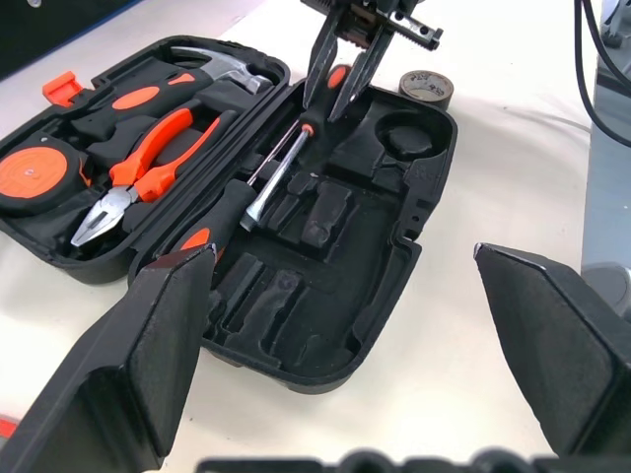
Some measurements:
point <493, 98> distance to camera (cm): 37.0
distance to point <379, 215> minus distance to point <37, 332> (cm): 5.3
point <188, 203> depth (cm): 23.9
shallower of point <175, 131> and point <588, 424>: point <588, 424>
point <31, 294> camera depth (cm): 22.9
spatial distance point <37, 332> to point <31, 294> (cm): 2.8
